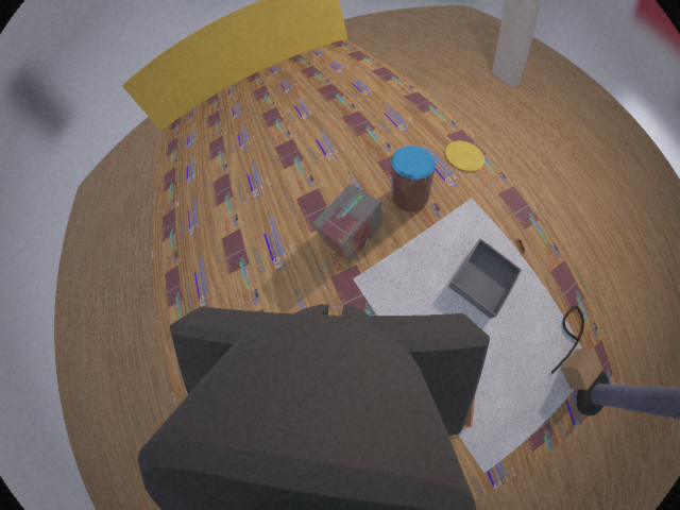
- How long would a straight line from the point at (230, 77) to the point at (522, 146) be?
(1) 139.3cm
(2) 202.0cm
- (2)
- How far back from the lens is the box seen at (350, 222)?
(1) 38.7cm
(2) 71.6cm
(3) 132.4cm
- (1)
- depth from camera for the can seen at (411, 177)
(1) 21.1cm
(2) 36.7cm
- (2)
- Camera-wise, the point at (264, 128) or the tray seen at (486, 278), which is closer?
(1) the point at (264, 128)
(2) the tray seen at (486, 278)
- (2)
- Let me know the depth of the coaster seen at (464, 156).
(1) 48.4cm
(2) 73.3cm
- (1)
- How far away from the viewer does the point at (191, 179) sit?
(1) 62.9cm
(2) 39.5cm
- (1)
- Estimate how far from the lens the point at (230, 77) is.
(1) 336.3cm
(2) 162.5cm
(3) 78.5cm
(4) 38.0cm
- (3)
